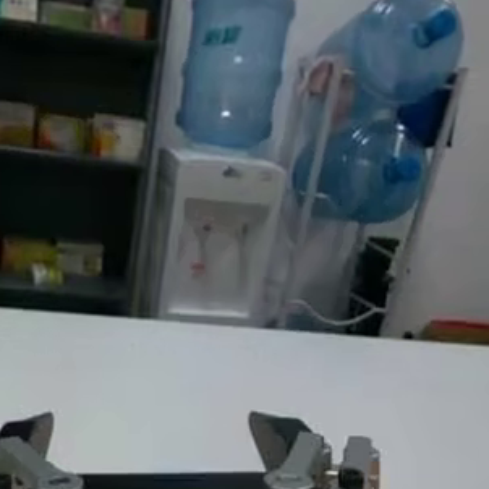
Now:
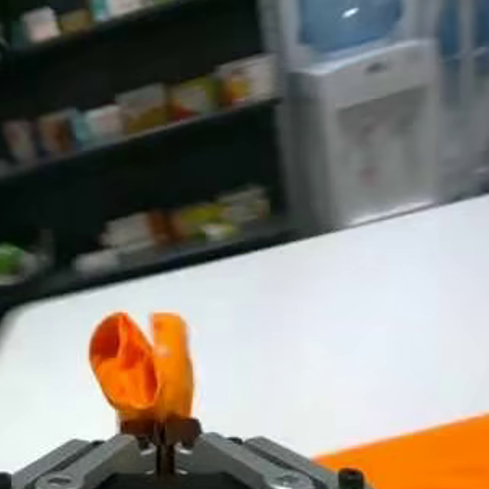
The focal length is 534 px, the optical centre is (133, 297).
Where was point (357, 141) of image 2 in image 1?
[196, 235]
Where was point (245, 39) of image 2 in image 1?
[125, 98]
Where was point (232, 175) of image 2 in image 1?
[79, 224]
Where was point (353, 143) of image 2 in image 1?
[193, 235]
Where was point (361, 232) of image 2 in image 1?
[116, 325]
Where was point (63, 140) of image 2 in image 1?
out of view
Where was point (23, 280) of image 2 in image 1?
out of view
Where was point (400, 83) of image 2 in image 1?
[248, 196]
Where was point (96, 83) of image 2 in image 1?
out of view
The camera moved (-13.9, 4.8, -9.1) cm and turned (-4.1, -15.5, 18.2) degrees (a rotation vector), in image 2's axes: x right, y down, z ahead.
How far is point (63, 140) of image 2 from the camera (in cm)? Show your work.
In image 1: out of view, so can't triangulate
Depth ≈ 173.7 cm
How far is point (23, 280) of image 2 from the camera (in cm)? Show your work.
In image 1: out of view, so can't triangulate
Depth ≈ 175.6 cm
